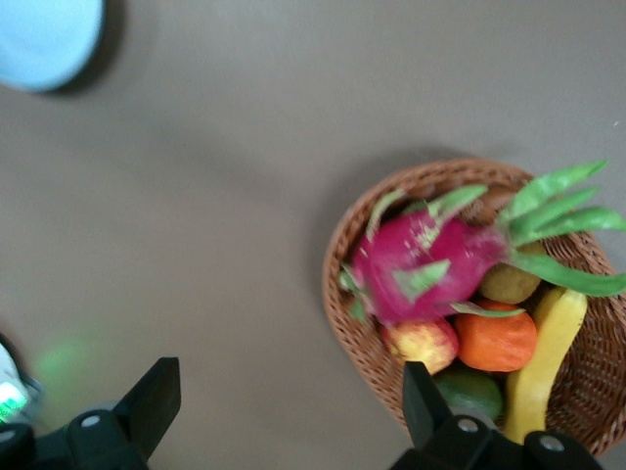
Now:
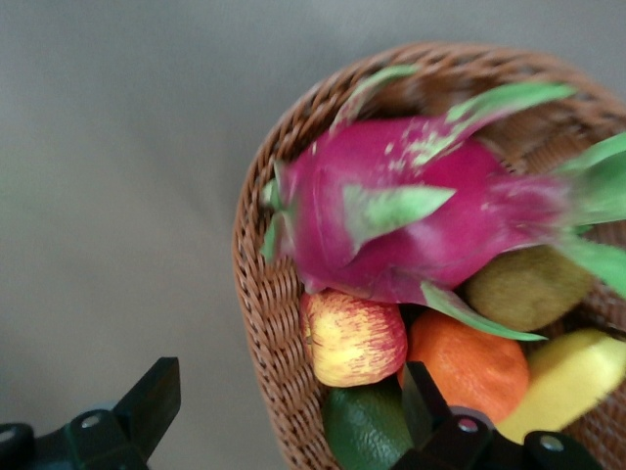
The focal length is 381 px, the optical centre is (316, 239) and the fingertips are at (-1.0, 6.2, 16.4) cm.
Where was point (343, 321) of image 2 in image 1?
[414, 337]
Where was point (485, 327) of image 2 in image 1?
[494, 314]
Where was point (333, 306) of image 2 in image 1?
[404, 331]
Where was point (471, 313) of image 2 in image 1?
[483, 310]
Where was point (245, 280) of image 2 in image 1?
[343, 334]
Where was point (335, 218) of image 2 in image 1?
[394, 290]
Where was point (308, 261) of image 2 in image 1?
[386, 314]
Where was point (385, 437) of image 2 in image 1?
[466, 395]
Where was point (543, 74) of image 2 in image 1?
[469, 169]
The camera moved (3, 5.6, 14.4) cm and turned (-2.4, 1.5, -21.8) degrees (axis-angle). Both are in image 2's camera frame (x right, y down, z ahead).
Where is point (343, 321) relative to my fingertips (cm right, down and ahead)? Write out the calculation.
Same point in image 1: (414, 337)
Lens distortion: small
Without the rotation = (414, 337) rotated by (2.4, -1.5, 21.8) degrees = (363, 347)
Parallax in y = 347 - 321 = 26 px
Pixels from centre = 347 - 239 = 108 px
Depth = (focal length * move down - pixels from centre * move ahead) / parallax = (381 * 5.6 - 108 * 14.4) / 26 = (2133.6 - 1555.2) / 26 = 578.4 / 26 = 22.2 cm
Right of the camera = (x - centre x) * depth / focal length = (343 - 316) * 22.2 / 381 = 1.6 cm
Down from the camera = (y - centre y) * depth / focal length = (321 - 239) * 22.2 / 381 = 4.8 cm
From the fingertips = (right, down, depth) - fingertips = (1.6, 4.8, 22.2) - (-1.0, 6.2, 16.4) = (2.6, -1.4, 5.8) cm
Would closing now pinch that exact spot? no
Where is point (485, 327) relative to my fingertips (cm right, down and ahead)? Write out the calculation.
Same point in image 1: (494, 314)
Lens distortion: small
Without the rotation = (494, 314) rotated by (2.4, -1.5, 21.8) degrees = (444, 355)
Parallax in x = 444 - 485 = -41 px
Pixels from centre = 444 - 316 = 128 px
Depth = (focal length * move right - pixels from centre * move ahead) / parallax = (381 * 3 - 128 * 14.4) / (-41) = (1143 - 1843.2) / (-41) = -700.2 / (-41) = 17.1 cm
Right of the camera = (x - centre x) * depth / focal length = (485 - 316) * 17.1 / 381 = 7.6 cm
Down from the camera = (y - centre y) * depth / focal length = (327 - 239) * 17.1 / 381 = 3.9 cm
From the fingertips = (right, down, depth) - fingertips = (7.6, 3.9, 17.1) - (-1.0, 6.2, 16.4) = (8.6, -2.3, 0.7) cm
Would closing now pinch that exact spot? no
